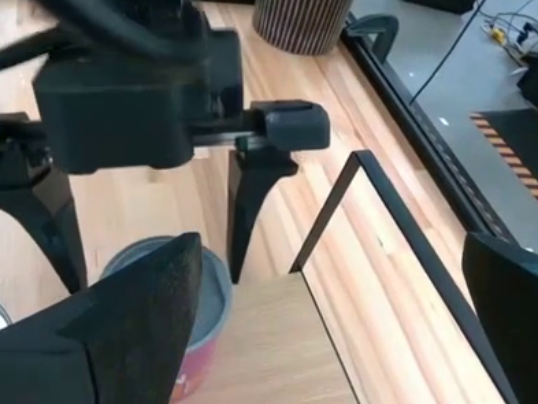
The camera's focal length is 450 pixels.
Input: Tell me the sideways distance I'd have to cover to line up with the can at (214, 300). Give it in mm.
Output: About 56mm to the left.
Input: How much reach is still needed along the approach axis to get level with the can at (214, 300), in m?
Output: About 0.106m, forward only.
